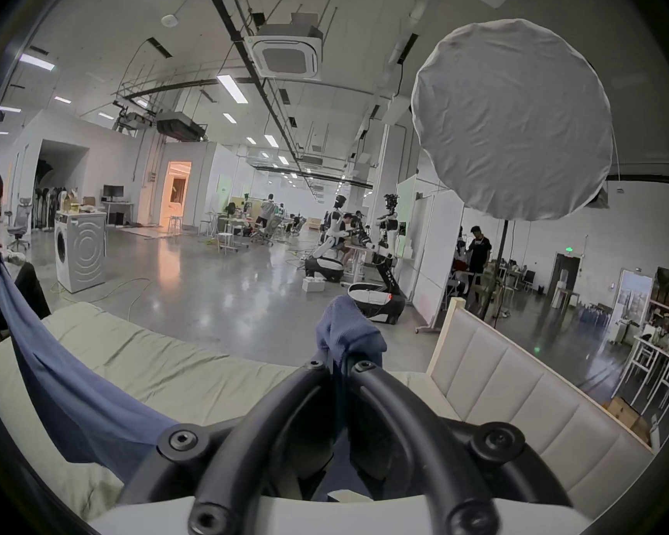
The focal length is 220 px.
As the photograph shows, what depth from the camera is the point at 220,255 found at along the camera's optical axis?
4.39 m

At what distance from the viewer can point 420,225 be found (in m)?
3.40

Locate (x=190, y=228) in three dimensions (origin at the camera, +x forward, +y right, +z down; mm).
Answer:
(5799, -4472, -1144)

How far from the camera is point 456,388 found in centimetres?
68.5

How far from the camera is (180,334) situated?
61.05 inches

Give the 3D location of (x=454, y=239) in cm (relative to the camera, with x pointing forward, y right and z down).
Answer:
(219.8, 134.1, -30.6)

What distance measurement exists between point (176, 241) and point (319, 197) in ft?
13.99

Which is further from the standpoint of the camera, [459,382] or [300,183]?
[300,183]

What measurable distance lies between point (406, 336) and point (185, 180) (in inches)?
287.96

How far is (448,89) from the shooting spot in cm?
54.3

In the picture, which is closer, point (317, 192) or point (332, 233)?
point (332, 233)

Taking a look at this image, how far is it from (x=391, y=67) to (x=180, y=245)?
5891mm

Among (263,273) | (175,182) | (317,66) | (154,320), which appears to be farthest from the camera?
(175,182)

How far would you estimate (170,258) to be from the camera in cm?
342.9

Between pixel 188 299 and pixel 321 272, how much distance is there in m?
2.18

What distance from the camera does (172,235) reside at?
16.547ft

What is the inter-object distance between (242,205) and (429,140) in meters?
6.05

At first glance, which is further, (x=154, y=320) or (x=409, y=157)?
(x=409, y=157)

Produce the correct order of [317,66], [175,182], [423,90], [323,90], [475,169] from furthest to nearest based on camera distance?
[175,182] → [323,90] → [317,66] → [475,169] → [423,90]

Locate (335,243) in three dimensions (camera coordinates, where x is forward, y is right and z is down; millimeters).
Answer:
(3980, 20, -443)

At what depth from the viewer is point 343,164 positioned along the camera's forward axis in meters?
6.54

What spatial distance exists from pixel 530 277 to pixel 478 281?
152.22 inches

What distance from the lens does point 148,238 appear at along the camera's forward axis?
4.22 m
